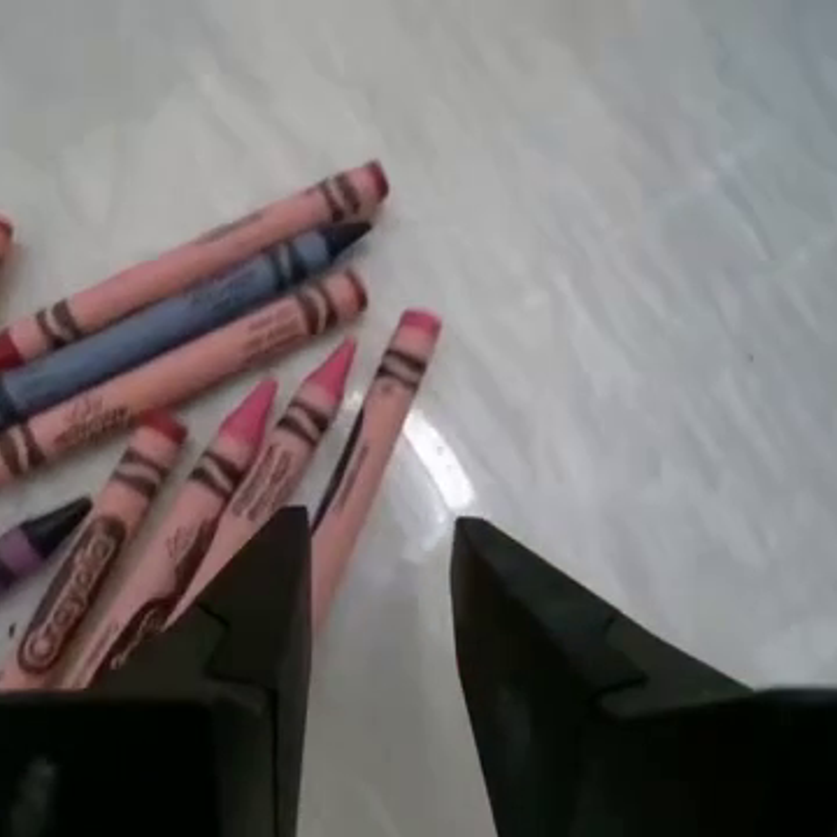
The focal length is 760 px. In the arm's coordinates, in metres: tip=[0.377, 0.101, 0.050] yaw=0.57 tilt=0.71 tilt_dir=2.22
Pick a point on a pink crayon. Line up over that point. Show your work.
Pink crayon: at (366, 442)
Spot straight below the gripper: (384, 575)
Gap right in the image ≈ -0.003 m
Gap up in the image ≈ 0.023 m
Image right, in the arm's axes = (cos(yaw), sin(yaw)) = (cos(0.57), sin(0.57)) = (0.842, 0.540)
Image up, in the arm's axes = (-sin(yaw), cos(yaw)) = (-0.540, 0.842)
Move = gap right × image right + gap up × image up = -0.003 × (0.842, 0.540) + 0.023 × (-0.540, 0.842) = (-0.015, 0.018) m
Target = tip + move = (0.377, 0.101) + (-0.015, 0.018) = (0.362, 0.119) m
Distance to move = √((-0.015)² + 0.018²) = 0.023 m
Already lined up (within 0.02 m)? 0.023 ≥ 0.02, so no
